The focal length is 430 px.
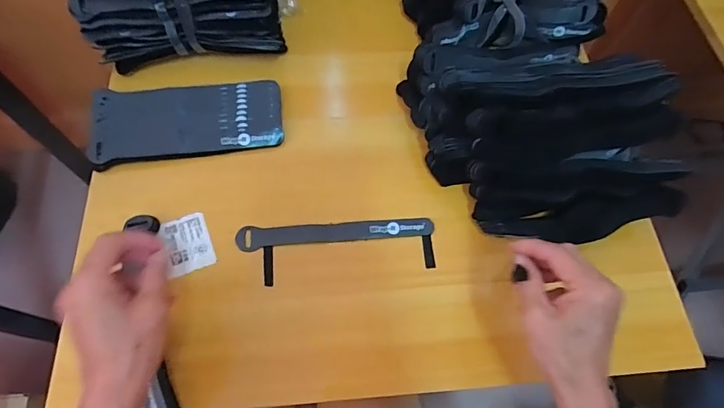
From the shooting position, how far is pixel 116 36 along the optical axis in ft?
1.577

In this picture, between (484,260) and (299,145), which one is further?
(299,145)

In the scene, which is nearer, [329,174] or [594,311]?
[594,311]

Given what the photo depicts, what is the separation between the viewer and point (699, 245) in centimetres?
94.8

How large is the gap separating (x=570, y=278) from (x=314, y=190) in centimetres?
27.0

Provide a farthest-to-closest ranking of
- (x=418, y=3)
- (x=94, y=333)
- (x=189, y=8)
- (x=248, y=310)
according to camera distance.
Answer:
(x=418, y=3) → (x=189, y=8) → (x=248, y=310) → (x=94, y=333)

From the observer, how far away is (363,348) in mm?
415

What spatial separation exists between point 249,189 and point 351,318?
17.5cm

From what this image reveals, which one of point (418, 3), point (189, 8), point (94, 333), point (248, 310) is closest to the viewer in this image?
point (94, 333)

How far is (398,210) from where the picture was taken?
465 mm

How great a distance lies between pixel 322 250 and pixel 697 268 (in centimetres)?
93.7

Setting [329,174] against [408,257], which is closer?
[408,257]

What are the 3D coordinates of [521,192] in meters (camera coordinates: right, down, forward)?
(0.158, -0.012, 0.428)

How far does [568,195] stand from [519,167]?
0.059 m

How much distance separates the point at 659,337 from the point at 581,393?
0.222 m

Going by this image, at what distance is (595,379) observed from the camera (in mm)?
296

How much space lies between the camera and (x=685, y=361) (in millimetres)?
426

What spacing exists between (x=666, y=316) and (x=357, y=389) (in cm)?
32.9

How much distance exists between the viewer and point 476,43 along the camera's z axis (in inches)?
20.57

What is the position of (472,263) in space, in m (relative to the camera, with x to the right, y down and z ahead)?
(0.112, 0.061, 0.437)

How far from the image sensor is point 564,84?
411 millimetres

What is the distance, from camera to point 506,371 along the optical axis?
0.405m

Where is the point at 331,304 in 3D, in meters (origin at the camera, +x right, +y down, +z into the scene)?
(-0.030, 0.099, 0.422)
